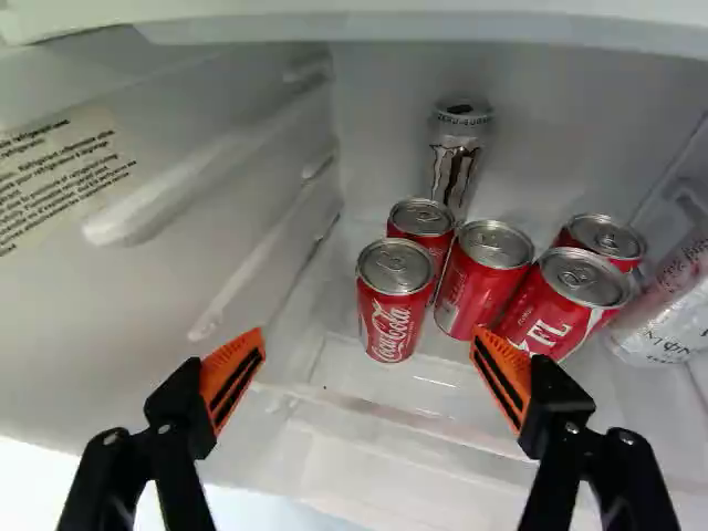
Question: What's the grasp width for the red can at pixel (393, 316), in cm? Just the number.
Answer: 4.9

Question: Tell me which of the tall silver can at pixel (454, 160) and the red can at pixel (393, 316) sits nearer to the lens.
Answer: red can

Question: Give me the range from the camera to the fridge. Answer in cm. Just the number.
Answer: 22.6

